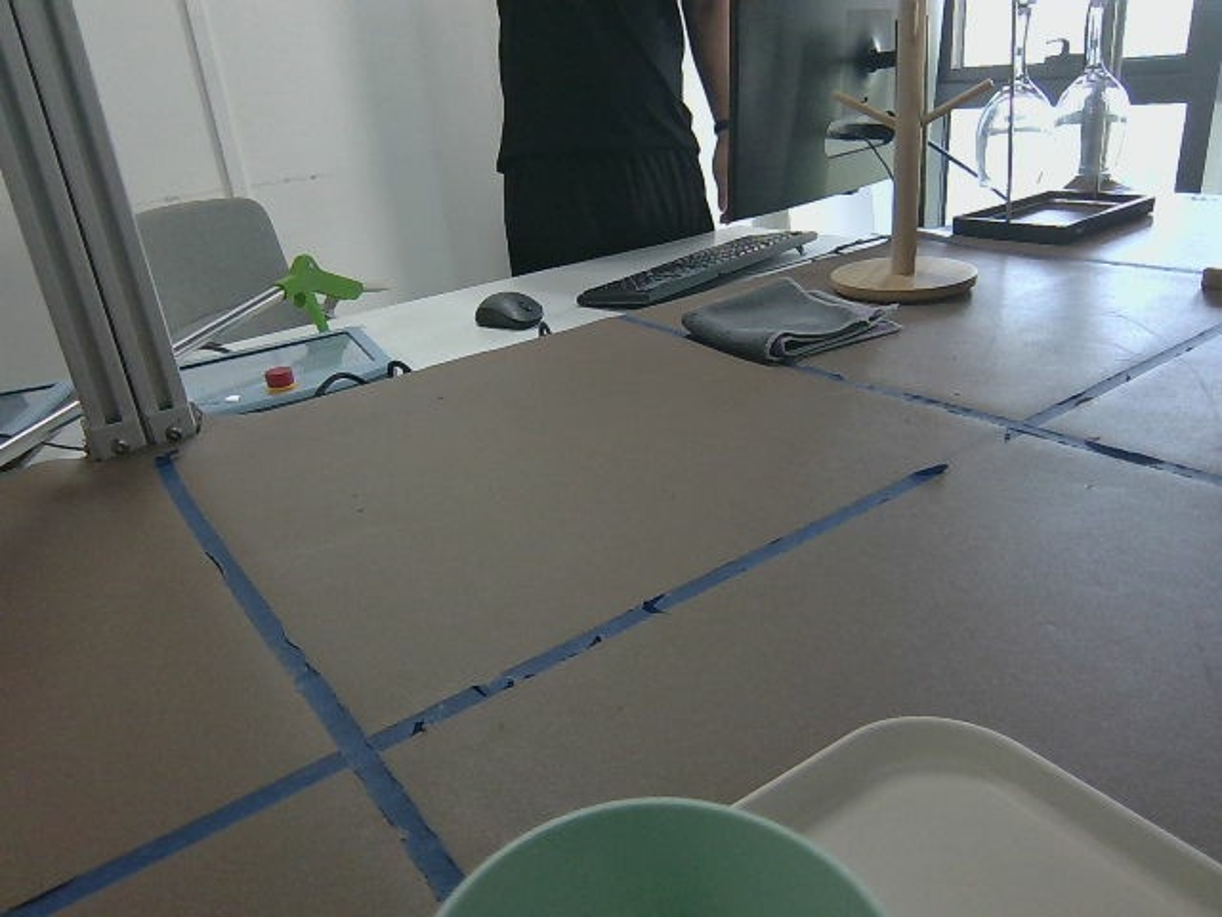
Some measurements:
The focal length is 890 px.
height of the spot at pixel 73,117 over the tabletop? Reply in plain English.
Relative to the tabletop, the height of the spot at pixel 73,117 is 210 mm.

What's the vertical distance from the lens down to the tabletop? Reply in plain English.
The camera is 207 mm above the tabletop.

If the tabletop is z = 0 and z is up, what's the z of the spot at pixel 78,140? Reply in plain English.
The spot at pixel 78,140 is 197 mm above the tabletop.

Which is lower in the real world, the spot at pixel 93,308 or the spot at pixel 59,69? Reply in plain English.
Of the spot at pixel 93,308 and the spot at pixel 59,69, the spot at pixel 93,308 is lower.

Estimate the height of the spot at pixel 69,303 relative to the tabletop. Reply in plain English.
Relative to the tabletop, the height of the spot at pixel 69,303 is 106 mm.

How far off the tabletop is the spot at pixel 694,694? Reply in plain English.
Measured up from the tabletop, the spot at pixel 694,694 is at 0 mm.

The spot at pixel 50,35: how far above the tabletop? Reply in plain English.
Relative to the tabletop, the height of the spot at pixel 50,35 is 253 mm.

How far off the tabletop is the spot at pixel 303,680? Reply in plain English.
The spot at pixel 303,680 is 0 mm above the tabletop.

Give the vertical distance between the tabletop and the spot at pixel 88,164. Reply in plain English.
Relative to the tabletop, the height of the spot at pixel 88,164 is 183 mm.

